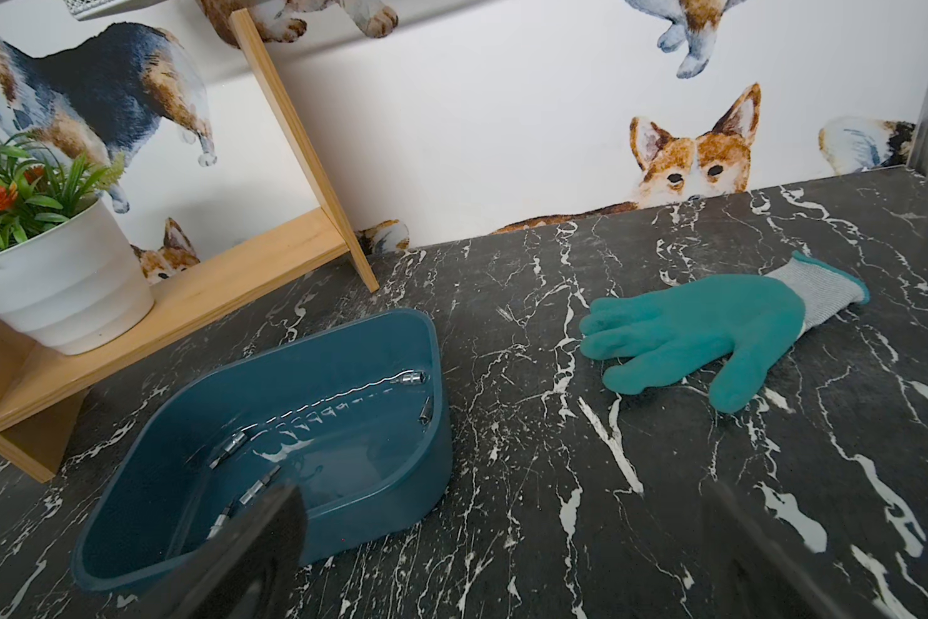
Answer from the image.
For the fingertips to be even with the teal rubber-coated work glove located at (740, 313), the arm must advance 224 millimetres.
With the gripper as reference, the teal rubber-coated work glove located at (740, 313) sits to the right.
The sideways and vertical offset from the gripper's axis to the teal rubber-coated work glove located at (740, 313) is 189 millimetres right and 98 millimetres down.
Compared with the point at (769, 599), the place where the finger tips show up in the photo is higher.
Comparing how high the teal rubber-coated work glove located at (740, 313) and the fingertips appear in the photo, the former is higher.
